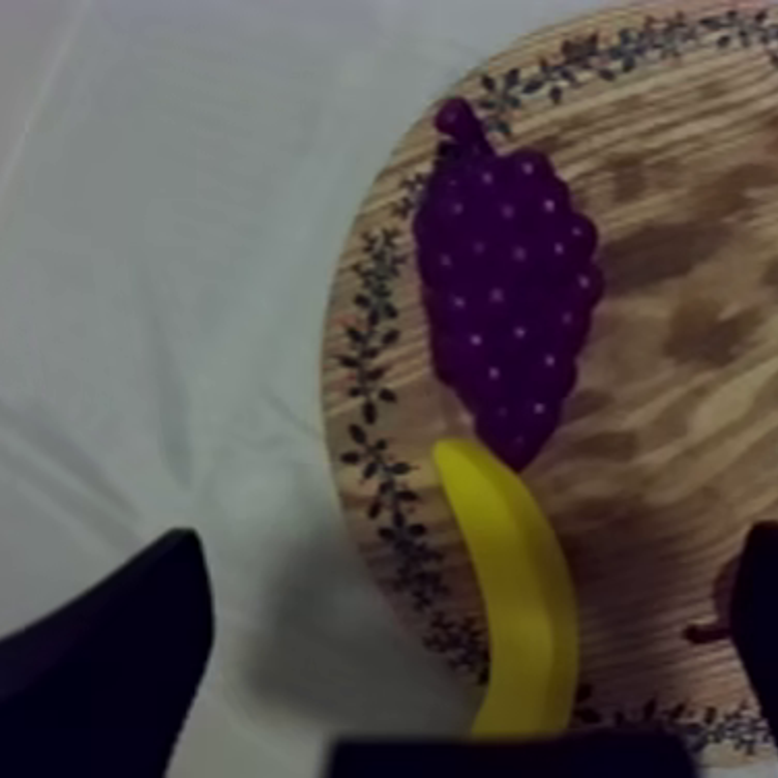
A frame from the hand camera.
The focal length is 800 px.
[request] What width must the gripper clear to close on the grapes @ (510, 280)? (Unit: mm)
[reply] 66 millimetres
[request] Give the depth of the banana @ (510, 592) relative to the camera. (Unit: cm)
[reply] Around 28.4 centimetres.
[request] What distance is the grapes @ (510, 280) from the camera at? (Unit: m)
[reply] Its depth is about 0.280 metres.
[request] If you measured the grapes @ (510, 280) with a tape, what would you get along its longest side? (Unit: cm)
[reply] around 11.9 centimetres
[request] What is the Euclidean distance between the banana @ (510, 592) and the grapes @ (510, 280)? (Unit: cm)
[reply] approx 11.2 centimetres
